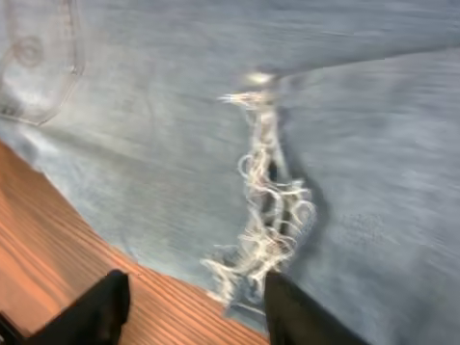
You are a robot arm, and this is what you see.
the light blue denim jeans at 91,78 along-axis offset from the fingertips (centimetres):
16.7
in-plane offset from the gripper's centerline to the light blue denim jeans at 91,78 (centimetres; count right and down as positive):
(-7.9, -3.7)
